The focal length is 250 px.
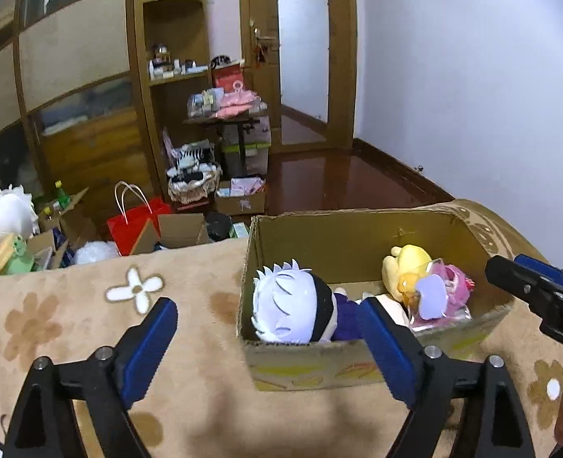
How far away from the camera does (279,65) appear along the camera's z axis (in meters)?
1.545

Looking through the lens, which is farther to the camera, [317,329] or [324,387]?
[324,387]

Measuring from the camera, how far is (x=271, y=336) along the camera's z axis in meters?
0.156

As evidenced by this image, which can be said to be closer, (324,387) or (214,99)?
(324,387)

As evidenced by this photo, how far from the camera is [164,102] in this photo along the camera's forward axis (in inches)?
44.43

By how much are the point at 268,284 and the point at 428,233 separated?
0.214 metres

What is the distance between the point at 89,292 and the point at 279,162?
66.96 inches

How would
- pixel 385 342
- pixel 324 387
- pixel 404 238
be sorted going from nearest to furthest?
pixel 385 342, pixel 324 387, pixel 404 238

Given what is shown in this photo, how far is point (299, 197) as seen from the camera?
56.78 inches

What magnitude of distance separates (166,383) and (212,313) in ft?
0.338

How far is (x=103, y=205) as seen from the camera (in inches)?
45.86

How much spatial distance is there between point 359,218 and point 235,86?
4.859 ft

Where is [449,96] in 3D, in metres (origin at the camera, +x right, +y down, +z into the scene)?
(0.976, -0.758, 1.057)

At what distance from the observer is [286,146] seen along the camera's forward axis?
6.471ft

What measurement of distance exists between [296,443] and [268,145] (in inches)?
59.07

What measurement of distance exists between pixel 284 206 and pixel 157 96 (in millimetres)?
907

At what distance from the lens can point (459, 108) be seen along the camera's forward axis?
102.6cm

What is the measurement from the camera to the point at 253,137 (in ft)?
4.546

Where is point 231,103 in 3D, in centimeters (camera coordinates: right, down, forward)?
(-20.8, -54.0, 97.5)

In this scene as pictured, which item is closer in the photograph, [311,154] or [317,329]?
[317,329]

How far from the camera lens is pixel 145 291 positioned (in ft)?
1.016

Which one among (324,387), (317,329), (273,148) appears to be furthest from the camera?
(273,148)

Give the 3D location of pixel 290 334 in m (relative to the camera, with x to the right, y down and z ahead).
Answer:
(0.007, 0.070, 0.156)
